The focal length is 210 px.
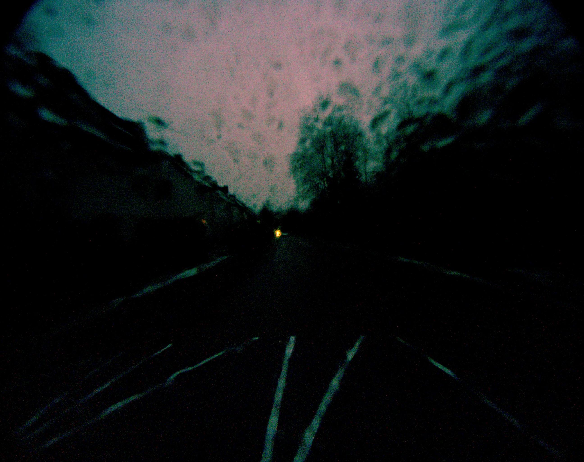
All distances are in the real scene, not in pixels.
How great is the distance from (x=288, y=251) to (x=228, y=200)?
35.8ft

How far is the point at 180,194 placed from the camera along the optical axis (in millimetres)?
14994

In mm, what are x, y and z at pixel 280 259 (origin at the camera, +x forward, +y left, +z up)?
(12309, 735, -1543)

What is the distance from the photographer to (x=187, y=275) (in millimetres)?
7317

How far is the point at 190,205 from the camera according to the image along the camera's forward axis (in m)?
15.0

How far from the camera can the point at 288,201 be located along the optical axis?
3683 cm

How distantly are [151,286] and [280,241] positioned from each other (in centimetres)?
2789

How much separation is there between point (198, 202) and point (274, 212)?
36.4m

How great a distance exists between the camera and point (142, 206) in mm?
13827

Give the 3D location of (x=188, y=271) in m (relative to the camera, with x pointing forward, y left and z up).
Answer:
(7.92, 4.03, -1.47)

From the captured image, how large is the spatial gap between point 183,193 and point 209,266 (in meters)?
8.57

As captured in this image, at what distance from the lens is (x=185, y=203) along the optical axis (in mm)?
15064

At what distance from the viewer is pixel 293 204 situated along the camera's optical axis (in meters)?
36.9

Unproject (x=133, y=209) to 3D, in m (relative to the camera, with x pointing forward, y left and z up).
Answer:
(8.87, 6.92, 1.03)

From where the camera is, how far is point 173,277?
7001 millimetres

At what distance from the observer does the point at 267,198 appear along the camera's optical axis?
5133 cm

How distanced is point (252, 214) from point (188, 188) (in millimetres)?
21131
